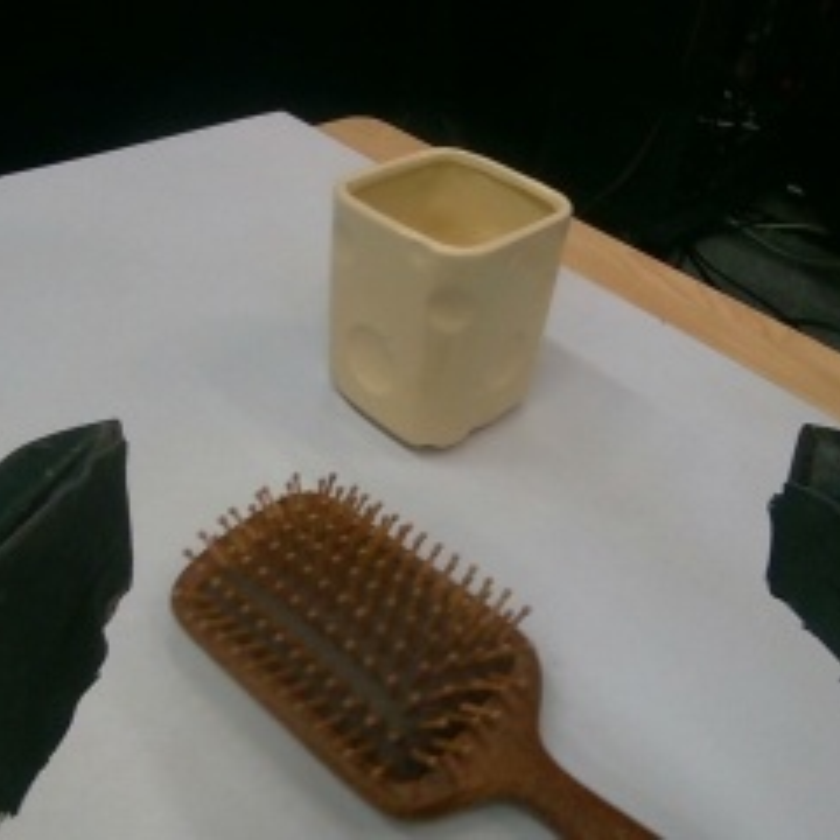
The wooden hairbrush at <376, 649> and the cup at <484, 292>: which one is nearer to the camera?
wooden hairbrush
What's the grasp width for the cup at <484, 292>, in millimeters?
97
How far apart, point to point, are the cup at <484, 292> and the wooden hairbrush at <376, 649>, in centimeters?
14.2
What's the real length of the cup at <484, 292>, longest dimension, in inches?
5.4
